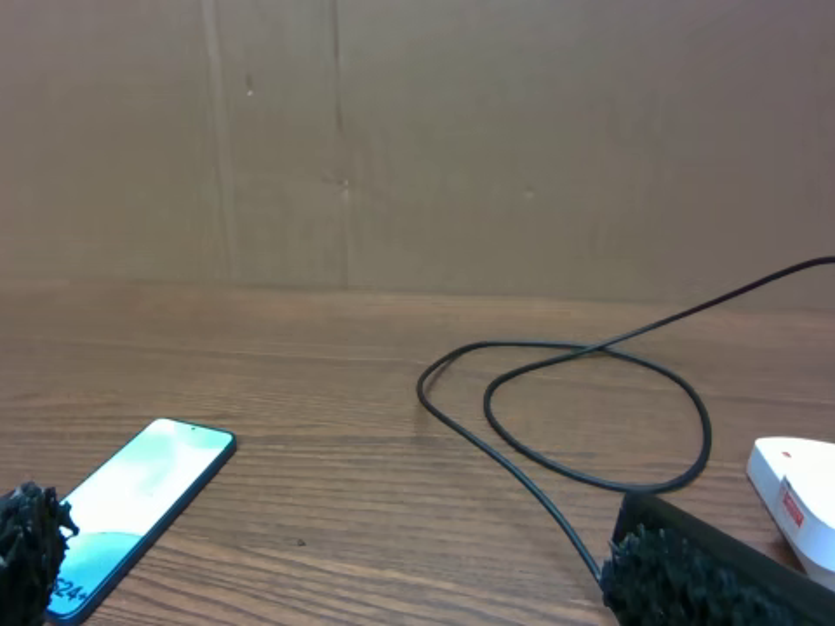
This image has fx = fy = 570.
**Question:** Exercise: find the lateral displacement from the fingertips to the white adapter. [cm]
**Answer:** 23.4 cm right.

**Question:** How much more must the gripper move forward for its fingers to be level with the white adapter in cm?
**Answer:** About 13.7 cm.

